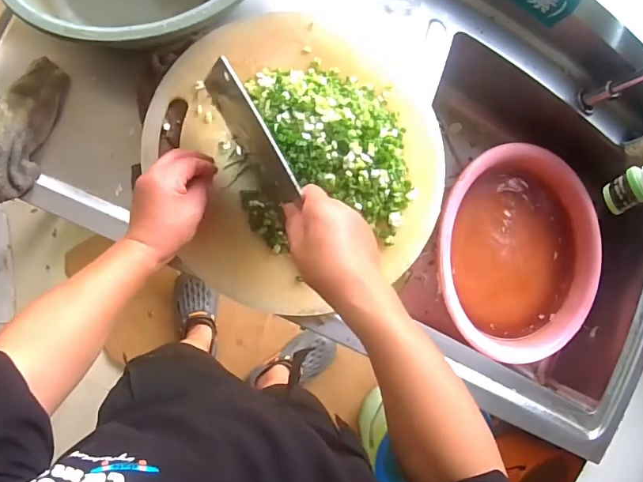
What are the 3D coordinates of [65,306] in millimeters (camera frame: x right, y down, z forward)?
(-212, 54, 366)

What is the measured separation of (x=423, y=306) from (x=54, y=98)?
26.12 inches

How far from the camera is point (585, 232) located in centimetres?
77.8

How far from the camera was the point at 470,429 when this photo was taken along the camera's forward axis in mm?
372

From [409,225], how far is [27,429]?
0.48 metres

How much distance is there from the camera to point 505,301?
0.83 m

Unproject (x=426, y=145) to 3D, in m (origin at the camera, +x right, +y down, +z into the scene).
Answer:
(0.136, -0.119, 0.598)

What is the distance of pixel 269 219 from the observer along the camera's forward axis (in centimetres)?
55.9

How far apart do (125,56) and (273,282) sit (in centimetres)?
33.6

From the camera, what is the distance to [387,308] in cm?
40.4

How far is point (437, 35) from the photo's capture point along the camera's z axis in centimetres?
63.9

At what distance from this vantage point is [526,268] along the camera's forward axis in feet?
2.73

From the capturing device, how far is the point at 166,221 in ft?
1.50

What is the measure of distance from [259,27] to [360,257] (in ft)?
1.06

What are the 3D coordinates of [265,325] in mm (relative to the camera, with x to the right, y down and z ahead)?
(-147, 225, 1284)

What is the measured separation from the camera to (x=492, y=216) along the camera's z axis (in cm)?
83.0
